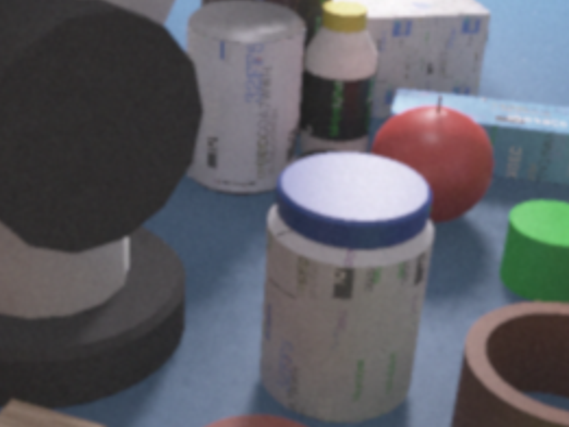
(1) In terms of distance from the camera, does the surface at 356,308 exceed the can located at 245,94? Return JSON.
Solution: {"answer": false}
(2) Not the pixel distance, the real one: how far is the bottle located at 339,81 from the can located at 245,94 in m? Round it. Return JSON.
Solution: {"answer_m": 0.09}
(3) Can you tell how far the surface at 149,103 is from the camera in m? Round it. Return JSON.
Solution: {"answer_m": 0.46}
